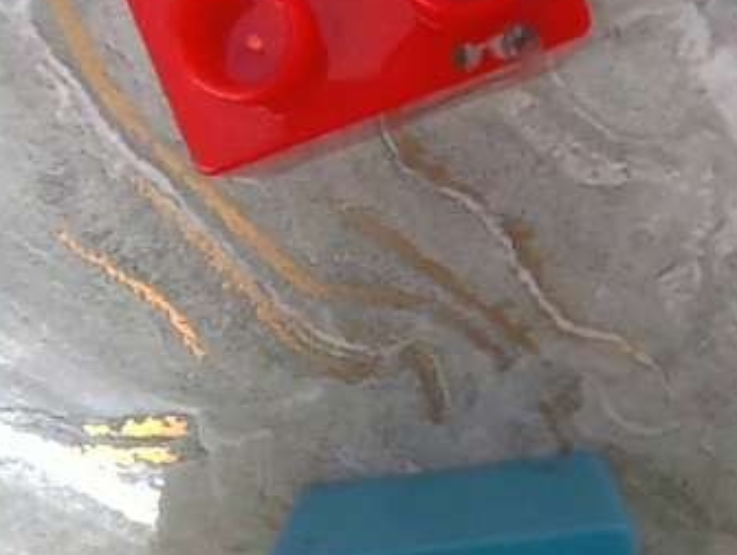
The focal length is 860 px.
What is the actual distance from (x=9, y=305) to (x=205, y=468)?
0.083 feet

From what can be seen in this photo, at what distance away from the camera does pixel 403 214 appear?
3.35 inches

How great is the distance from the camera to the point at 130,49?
86mm

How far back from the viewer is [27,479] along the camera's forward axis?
0.09 metres

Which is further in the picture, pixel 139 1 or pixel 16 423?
pixel 16 423

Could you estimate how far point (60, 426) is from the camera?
0.300ft

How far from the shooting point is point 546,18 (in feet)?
0.21

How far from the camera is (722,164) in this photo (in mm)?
81

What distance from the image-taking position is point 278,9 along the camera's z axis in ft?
0.21

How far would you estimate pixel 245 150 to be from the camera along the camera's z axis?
67 millimetres

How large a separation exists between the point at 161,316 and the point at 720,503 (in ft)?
0.20

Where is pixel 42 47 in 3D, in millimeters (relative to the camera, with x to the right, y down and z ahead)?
(-30, -21, 87)

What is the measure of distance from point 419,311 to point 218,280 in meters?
0.02

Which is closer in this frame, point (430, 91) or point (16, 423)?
point (430, 91)

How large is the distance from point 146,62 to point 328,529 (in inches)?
1.86

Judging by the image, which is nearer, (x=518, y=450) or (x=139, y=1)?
(x=139, y=1)

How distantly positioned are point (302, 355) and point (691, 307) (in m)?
0.04

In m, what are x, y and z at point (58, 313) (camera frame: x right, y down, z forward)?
(-0.031, 0.004, 0.090)

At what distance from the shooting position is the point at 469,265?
85 millimetres

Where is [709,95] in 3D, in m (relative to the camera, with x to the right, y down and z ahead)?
(0.033, -0.017, 0.080)

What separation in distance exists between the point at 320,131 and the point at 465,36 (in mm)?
13
